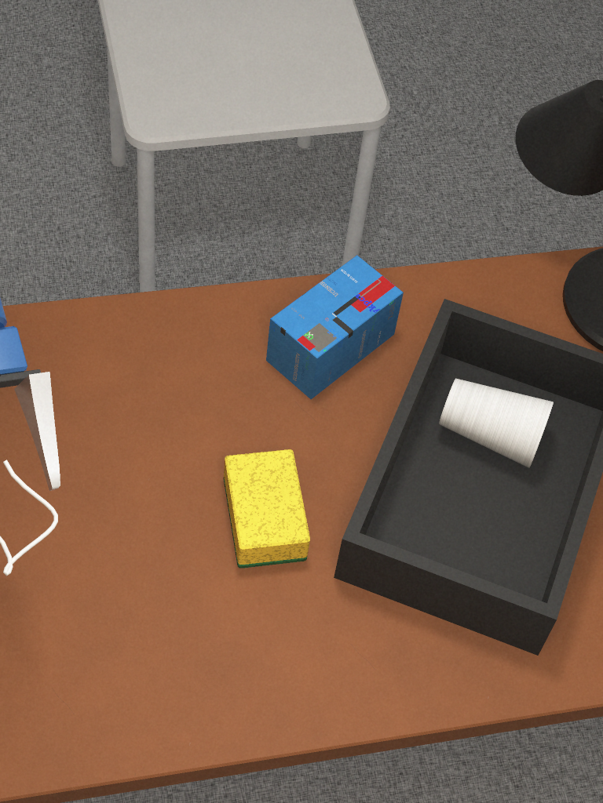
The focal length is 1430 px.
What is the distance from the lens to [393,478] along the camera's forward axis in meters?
1.396

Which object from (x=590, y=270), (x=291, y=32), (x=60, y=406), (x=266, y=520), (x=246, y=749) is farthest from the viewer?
(x=291, y=32)

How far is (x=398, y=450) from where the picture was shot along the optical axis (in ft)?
4.553

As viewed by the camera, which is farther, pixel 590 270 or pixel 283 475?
pixel 590 270

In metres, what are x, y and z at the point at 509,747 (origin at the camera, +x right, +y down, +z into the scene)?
(0.325, 0.540, 2.225)

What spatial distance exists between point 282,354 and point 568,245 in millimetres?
1521

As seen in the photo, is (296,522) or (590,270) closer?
(296,522)

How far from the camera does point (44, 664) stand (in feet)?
4.138

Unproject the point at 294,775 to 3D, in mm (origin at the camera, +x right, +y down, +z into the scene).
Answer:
(-11, 570, 2171)

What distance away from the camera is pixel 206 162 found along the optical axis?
287.4cm

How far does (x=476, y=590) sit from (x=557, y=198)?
5.840 ft

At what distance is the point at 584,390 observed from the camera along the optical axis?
4.751ft

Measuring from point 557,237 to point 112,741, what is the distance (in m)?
1.851

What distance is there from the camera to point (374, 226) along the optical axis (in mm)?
2814

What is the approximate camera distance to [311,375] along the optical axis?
1.414m

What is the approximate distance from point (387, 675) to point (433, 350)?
32.3 centimetres

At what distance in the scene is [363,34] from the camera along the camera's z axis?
244.4cm
